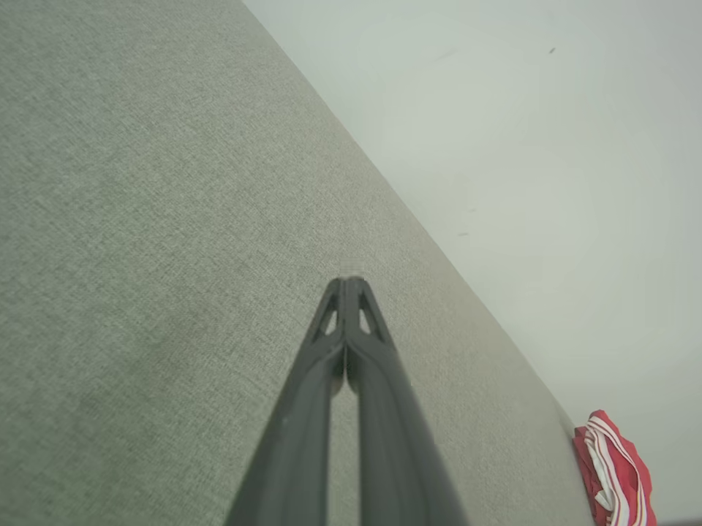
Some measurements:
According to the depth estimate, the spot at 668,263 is 0.635 meters from the camera.
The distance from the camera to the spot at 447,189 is 0.627 meters.
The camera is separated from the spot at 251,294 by 0.210 meters.
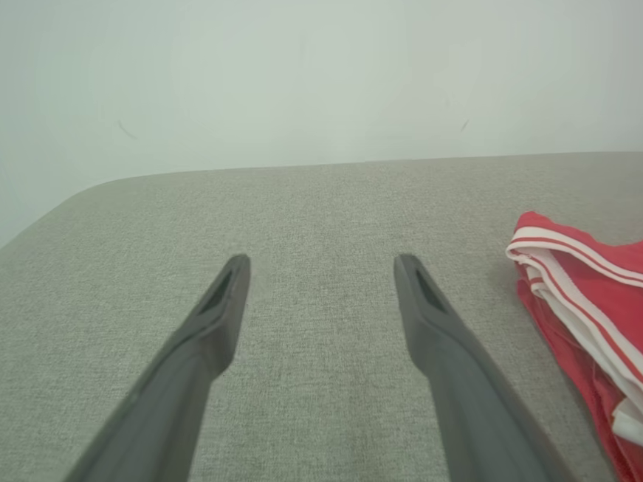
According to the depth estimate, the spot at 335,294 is 0.251 meters from the camera.
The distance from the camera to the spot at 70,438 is 0.183 meters.
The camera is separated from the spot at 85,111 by 0.620 meters.
